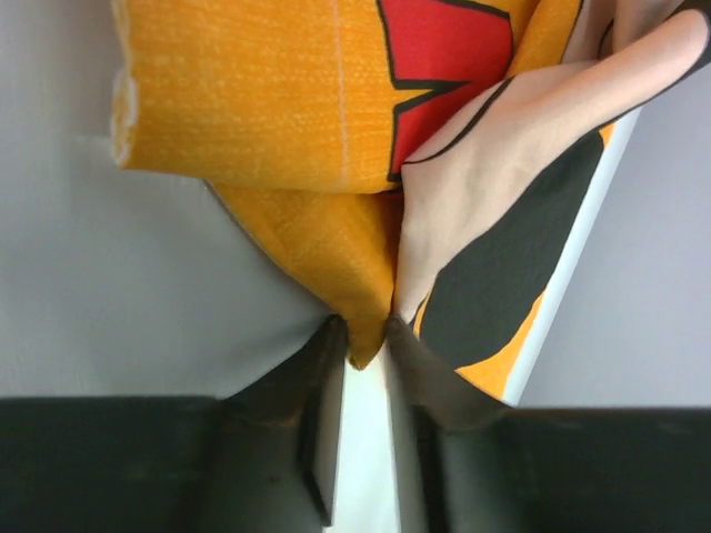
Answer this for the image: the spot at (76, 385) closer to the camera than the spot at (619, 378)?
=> yes
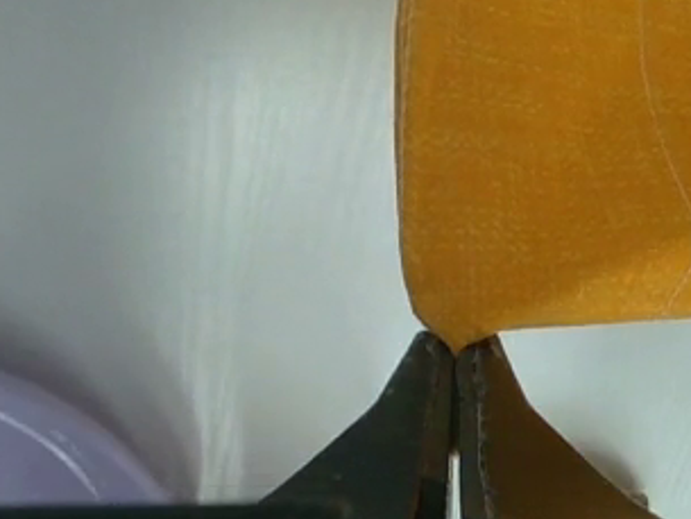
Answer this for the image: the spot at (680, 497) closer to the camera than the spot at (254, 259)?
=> no
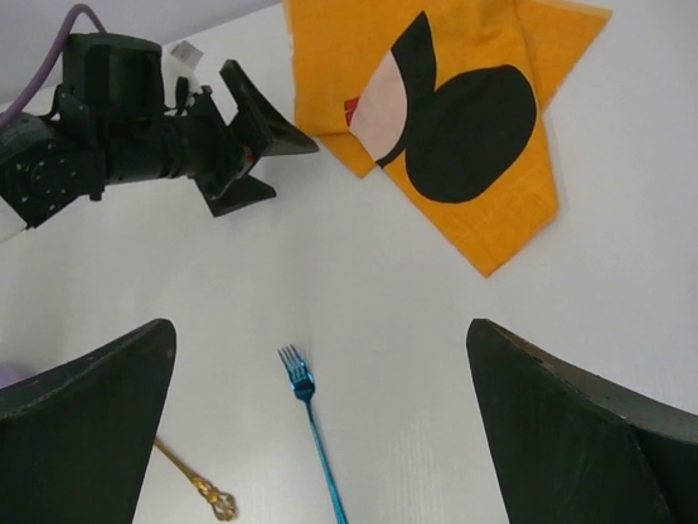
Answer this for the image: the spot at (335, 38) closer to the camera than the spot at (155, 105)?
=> no
